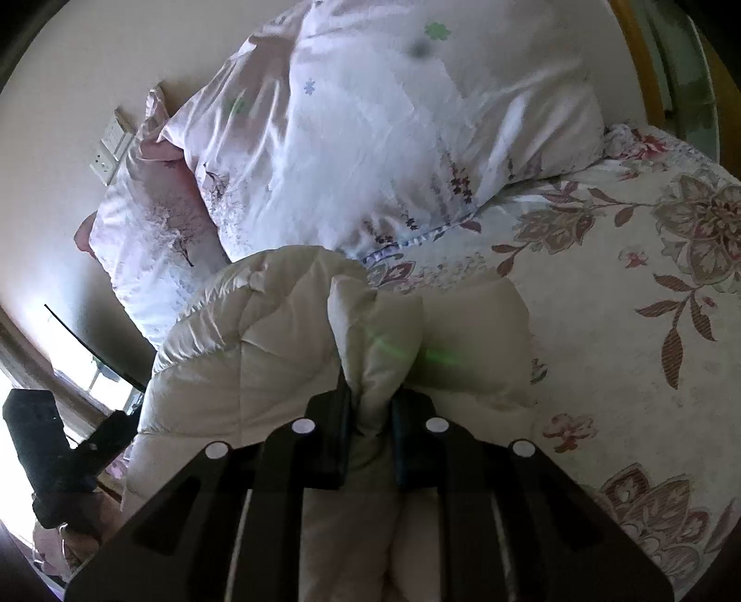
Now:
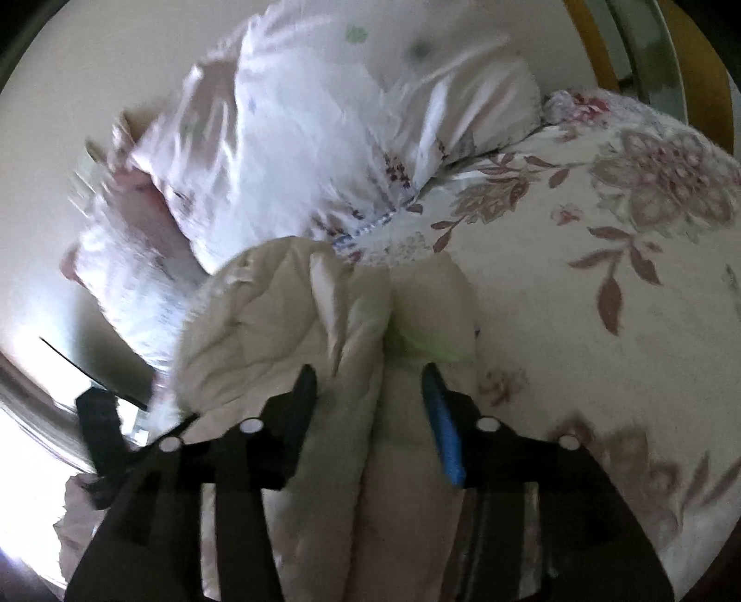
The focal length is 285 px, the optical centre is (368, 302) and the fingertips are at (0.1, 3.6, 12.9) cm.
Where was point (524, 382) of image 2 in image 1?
[590, 430]
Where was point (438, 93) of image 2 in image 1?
[516, 108]
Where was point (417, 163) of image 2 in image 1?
[483, 178]
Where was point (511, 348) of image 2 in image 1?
[577, 391]
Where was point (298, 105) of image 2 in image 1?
[366, 94]
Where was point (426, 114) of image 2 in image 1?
[500, 127]
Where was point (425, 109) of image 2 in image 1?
[501, 122]
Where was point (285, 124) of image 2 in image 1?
[348, 112]
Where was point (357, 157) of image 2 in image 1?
[424, 161]
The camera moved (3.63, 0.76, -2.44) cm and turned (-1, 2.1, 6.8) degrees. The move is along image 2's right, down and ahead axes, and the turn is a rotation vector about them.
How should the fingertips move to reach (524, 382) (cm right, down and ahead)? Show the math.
In image 1: (590, 430)
Lens distortion: too large to triangulate
Depth by eye ≈ 13.7 cm
Right of the camera ≈ 8.7 cm
Down from the camera ≈ 4.5 cm
Offset = (right, down, depth) − fingertips = (8.7, 4.5, 13.7) − (0.1, 3.6, 12.9) = (8.6, 0.9, 0.8) cm
If I closed now, would that point be between the fingertips? no
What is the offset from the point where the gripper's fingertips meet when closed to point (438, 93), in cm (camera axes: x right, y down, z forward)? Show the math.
In image 1: (516, 108)
Lens distortion: too large to triangulate
Depth by eye ≈ 20.8 cm
Right of the camera ≈ 6.6 cm
Down from the camera ≈ -19.5 cm
Offset = (right, down, depth) − fingertips = (6.6, -19.5, 20.8) − (0.1, 3.6, 12.9) = (6.5, -23.1, 7.9) cm
If I closed now, would that point be between the fingertips? no
